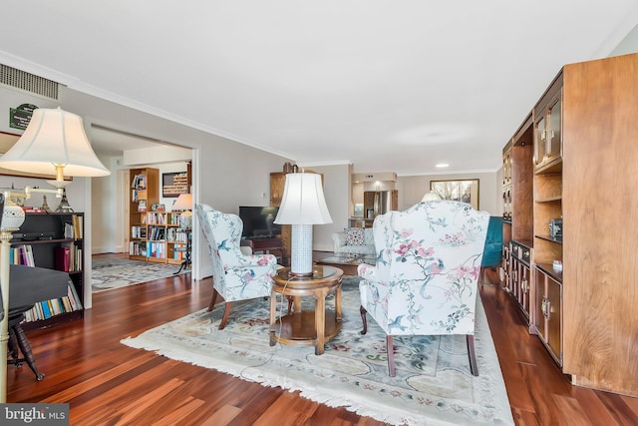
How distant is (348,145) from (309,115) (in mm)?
1889

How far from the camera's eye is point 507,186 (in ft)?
12.8

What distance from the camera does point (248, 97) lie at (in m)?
3.46

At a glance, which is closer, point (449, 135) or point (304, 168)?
point (449, 135)

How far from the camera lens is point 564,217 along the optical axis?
72.6 inches

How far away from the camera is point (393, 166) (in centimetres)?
855

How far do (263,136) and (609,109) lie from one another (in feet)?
14.5

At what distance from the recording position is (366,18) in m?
2.04

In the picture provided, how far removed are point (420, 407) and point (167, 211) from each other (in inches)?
252

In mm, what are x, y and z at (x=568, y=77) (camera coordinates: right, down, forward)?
(1523, -827, 1854)

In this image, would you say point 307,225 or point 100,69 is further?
point 100,69

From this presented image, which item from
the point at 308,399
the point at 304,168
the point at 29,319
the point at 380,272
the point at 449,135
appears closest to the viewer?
the point at 308,399

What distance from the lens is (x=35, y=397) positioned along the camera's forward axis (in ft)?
5.54

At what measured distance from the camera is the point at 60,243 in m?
2.98

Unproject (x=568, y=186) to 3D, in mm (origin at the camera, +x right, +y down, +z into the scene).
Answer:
(1510, -163, 1838)

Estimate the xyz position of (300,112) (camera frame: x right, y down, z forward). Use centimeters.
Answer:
(-24, -131, 397)

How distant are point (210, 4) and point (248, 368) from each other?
2348mm

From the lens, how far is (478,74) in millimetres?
2846

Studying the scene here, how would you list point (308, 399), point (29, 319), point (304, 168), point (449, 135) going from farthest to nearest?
point (304, 168) → point (449, 135) → point (29, 319) → point (308, 399)

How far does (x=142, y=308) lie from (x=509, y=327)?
12.0 feet

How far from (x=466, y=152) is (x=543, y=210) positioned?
4286 mm

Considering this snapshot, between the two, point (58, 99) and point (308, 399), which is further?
point (58, 99)

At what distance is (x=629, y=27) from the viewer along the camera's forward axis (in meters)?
2.12
